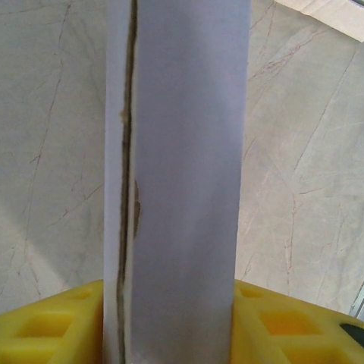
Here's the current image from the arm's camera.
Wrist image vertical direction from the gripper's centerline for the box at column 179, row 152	up
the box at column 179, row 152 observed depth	0.064 m
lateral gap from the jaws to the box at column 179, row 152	0.003 m to the right
